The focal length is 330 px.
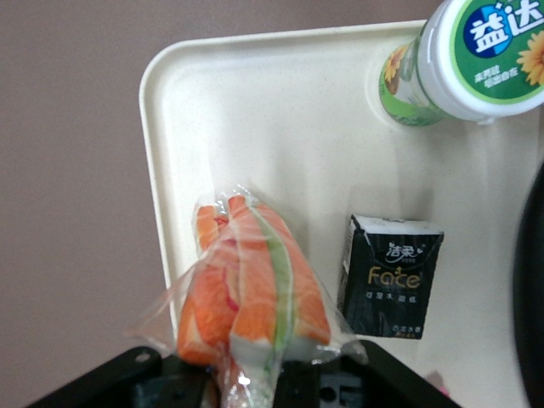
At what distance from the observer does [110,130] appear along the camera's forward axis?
8.38 inches

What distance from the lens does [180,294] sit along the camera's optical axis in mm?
225

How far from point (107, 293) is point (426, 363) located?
0.24m

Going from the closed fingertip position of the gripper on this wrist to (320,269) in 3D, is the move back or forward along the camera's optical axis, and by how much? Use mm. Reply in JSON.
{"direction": "forward", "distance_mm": 71}

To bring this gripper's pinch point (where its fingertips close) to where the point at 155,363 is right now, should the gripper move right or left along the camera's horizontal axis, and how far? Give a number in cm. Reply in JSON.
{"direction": "left", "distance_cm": 2.8}

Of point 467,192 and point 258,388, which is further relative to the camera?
point 467,192

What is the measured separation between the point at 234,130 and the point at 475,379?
0.25 m

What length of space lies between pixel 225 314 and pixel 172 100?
150 millimetres

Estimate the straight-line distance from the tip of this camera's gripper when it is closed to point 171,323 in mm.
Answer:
103

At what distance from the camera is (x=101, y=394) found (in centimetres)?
8.6

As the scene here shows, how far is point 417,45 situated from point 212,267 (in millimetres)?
127

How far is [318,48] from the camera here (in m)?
0.20

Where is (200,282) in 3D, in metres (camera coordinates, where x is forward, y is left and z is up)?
(0.119, 0.028, -0.029)

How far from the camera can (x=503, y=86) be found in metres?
0.12

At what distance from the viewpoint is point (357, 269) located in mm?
197

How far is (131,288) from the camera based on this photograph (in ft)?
0.76

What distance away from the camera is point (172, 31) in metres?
0.20

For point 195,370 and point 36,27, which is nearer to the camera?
point 195,370

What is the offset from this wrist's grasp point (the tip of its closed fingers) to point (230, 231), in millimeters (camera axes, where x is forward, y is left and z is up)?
(-2, 11, 41)

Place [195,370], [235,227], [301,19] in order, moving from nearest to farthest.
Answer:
[195,370] < [235,227] < [301,19]

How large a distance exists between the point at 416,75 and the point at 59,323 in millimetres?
281

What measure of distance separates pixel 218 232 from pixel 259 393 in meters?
0.09

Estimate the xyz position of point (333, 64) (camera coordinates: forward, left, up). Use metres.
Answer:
(0.202, -0.036, 0.087)

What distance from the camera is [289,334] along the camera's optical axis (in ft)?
0.34

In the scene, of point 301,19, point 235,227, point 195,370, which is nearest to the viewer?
point 195,370

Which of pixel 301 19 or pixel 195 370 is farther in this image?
pixel 301 19

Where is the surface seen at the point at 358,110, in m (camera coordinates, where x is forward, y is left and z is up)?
(0.207, -0.052, 0.059)
